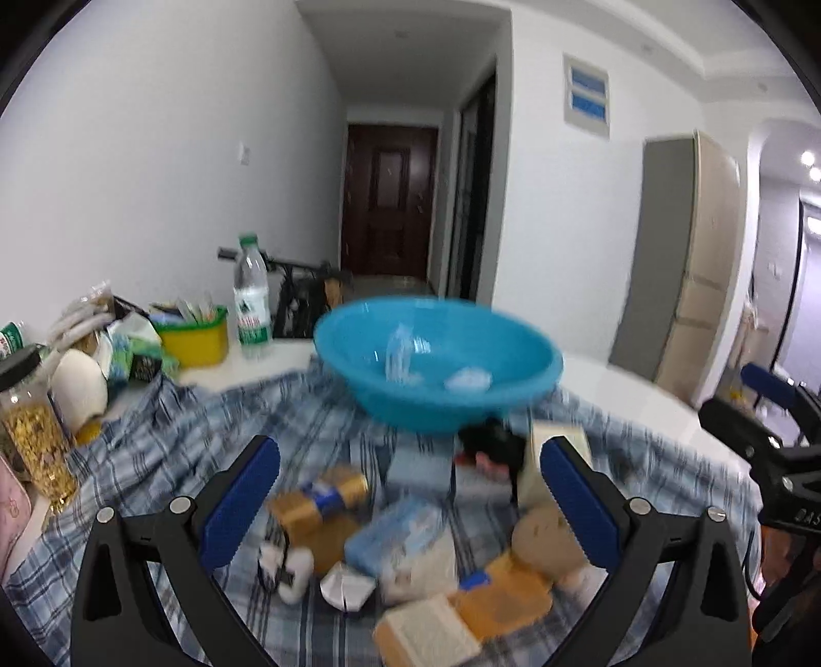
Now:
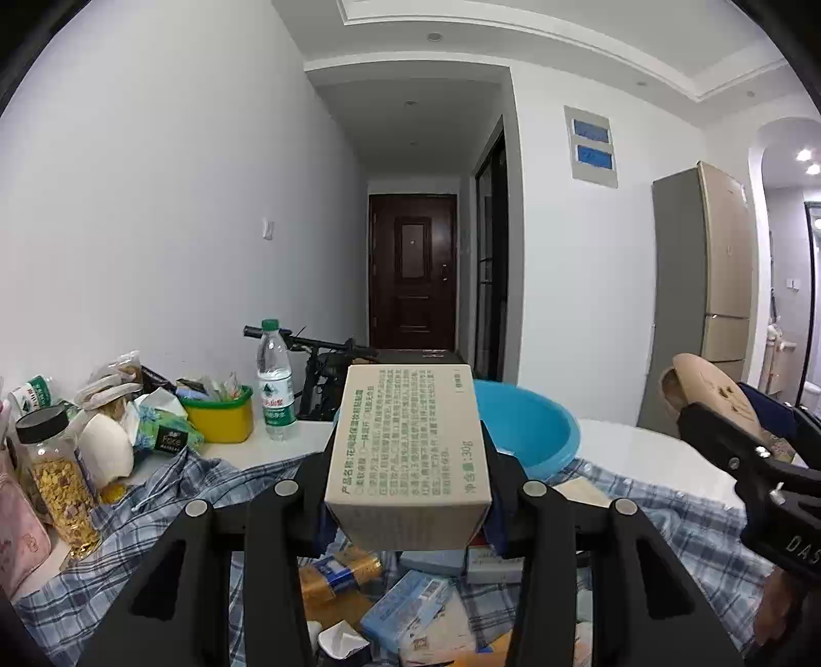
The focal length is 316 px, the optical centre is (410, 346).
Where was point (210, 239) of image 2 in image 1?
[184, 163]
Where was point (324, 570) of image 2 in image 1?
[310, 493]
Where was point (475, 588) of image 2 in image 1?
[462, 510]
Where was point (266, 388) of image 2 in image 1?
[242, 305]
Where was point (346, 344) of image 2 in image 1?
[321, 266]
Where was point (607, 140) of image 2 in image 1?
[603, 92]
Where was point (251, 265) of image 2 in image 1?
[225, 189]
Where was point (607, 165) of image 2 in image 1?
[600, 116]
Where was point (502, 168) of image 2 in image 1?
[489, 106]
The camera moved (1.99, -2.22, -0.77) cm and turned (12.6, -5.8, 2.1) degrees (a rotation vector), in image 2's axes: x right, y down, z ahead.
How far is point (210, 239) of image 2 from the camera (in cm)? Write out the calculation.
Match in image 1: (184, 163)
Lens distortion: too large to triangulate
Depth: about 87.8 cm
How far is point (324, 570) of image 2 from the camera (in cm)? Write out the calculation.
Match in image 1: (310, 493)
Lens distortion: too large to triangulate
Depth: about 22.7 cm
